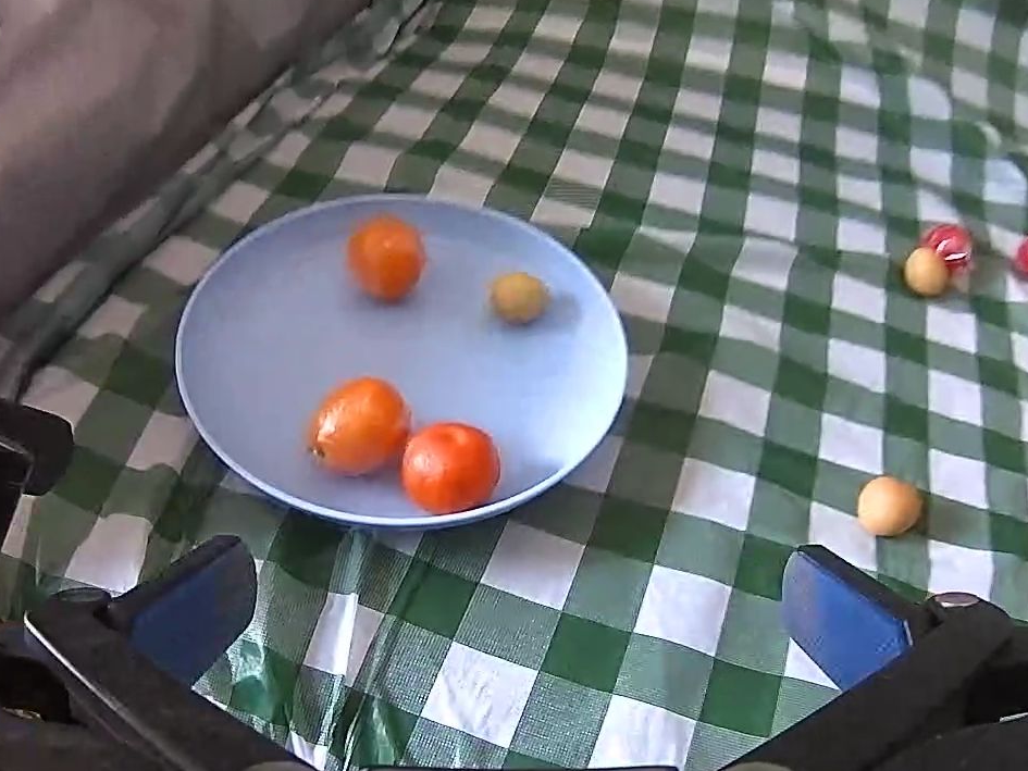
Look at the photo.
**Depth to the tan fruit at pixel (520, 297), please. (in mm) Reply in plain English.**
The tan fruit at pixel (520, 297) lies at roughly 375 mm from the camera.

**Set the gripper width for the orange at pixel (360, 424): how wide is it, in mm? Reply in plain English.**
A gripper closing on the orange at pixel (360, 424) needs an opening of about 36 mm.

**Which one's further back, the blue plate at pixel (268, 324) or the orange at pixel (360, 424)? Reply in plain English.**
Of the blue plate at pixel (268, 324) and the orange at pixel (360, 424), the camera is farther from the blue plate.

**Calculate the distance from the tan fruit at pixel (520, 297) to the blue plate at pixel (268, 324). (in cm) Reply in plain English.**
The actual distance between the tan fruit at pixel (520, 297) and the blue plate at pixel (268, 324) is close to 11.7 cm.

